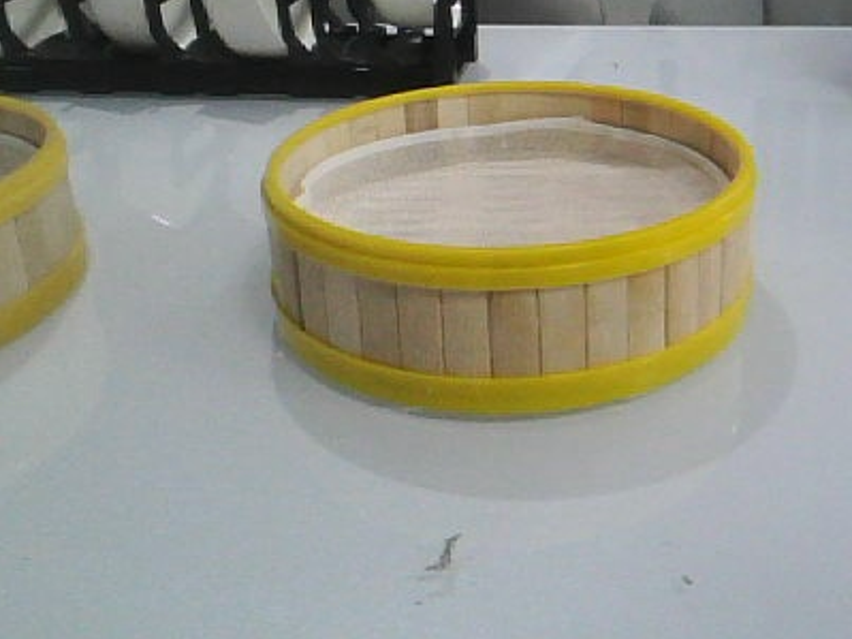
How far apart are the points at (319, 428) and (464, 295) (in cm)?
7.9
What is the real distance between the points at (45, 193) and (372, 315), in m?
0.182
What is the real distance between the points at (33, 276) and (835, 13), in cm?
84.0
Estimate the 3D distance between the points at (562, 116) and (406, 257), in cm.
21.2
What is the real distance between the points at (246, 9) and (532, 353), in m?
0.451
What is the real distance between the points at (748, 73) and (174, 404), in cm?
54.8
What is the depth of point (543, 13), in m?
1.000
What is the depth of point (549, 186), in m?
0.541
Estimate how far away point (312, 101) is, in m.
0.758
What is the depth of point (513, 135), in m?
0.578
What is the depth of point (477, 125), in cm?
57.5
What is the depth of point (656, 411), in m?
0.411
